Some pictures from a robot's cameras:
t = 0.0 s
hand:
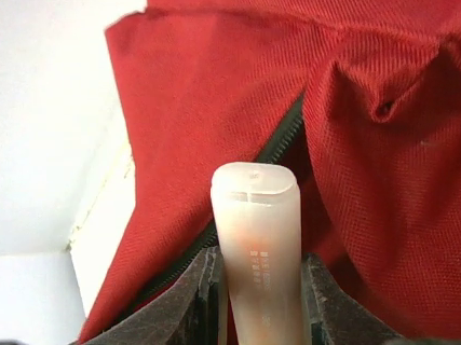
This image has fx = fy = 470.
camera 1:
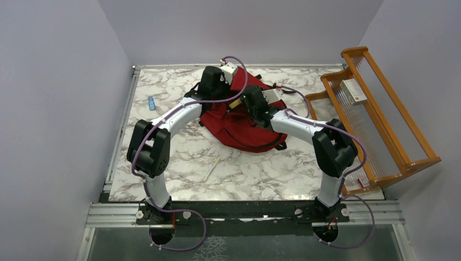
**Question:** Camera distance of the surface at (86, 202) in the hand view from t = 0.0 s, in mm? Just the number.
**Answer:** 666

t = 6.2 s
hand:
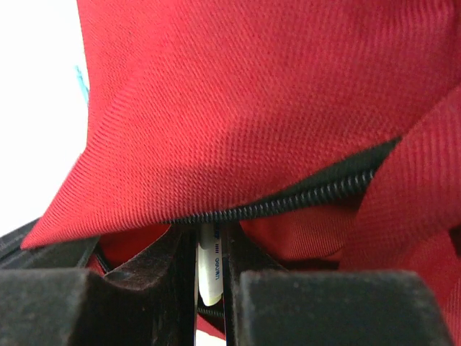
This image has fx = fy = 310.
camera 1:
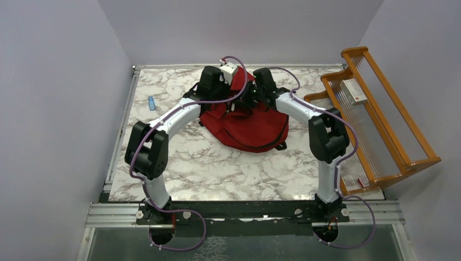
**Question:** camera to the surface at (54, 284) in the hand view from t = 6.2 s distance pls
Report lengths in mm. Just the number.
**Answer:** 32

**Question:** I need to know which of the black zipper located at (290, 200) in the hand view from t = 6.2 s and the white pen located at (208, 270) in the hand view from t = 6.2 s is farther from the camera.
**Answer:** white pen

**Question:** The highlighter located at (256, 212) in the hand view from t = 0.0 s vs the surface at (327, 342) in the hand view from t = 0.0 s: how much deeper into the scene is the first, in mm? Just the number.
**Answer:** 50

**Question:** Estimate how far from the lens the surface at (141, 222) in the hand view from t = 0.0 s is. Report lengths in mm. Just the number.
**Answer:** 178

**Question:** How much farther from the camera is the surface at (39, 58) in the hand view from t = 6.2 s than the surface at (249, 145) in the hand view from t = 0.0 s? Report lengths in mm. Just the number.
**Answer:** 400

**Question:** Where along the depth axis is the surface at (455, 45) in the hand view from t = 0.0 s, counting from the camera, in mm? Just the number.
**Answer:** 127

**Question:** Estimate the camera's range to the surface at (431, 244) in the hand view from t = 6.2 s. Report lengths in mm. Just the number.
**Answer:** 87

